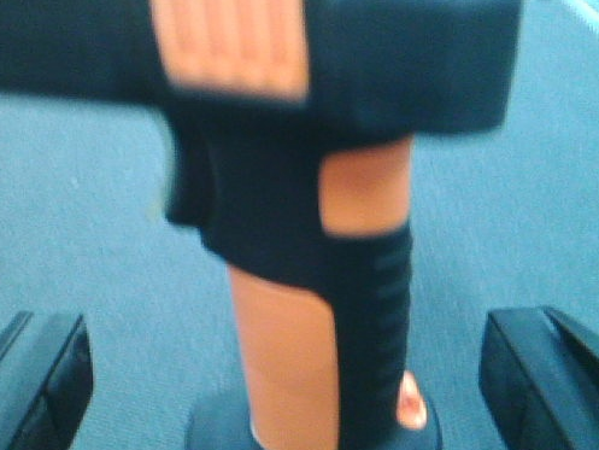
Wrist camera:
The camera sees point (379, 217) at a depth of 10.9 cm.
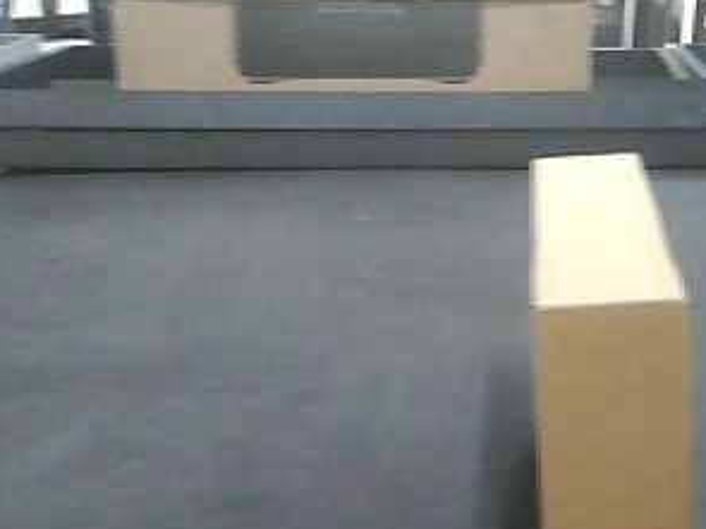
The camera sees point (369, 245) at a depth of 95.8 cm.
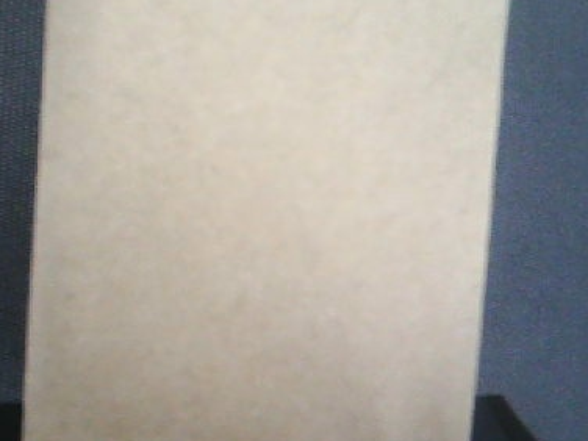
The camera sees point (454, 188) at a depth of 8.7 cm.
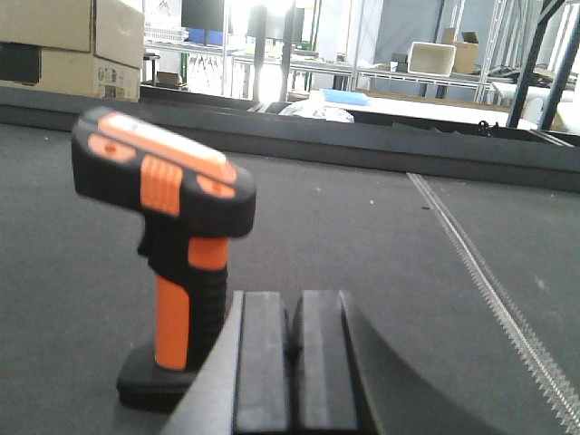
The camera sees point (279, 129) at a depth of 91.4 cm.
